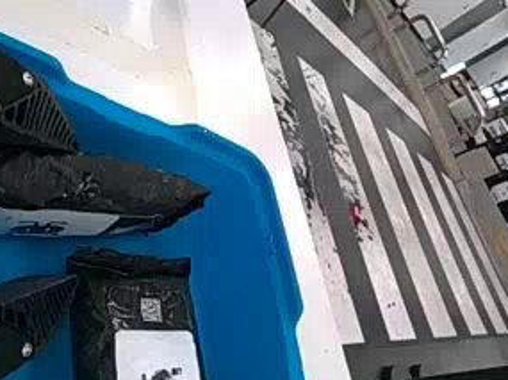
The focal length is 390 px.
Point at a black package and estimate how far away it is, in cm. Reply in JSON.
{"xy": [141, 379], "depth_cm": 20.0}
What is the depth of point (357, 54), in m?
4.722
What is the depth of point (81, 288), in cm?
21.1
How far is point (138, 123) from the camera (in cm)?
22.8
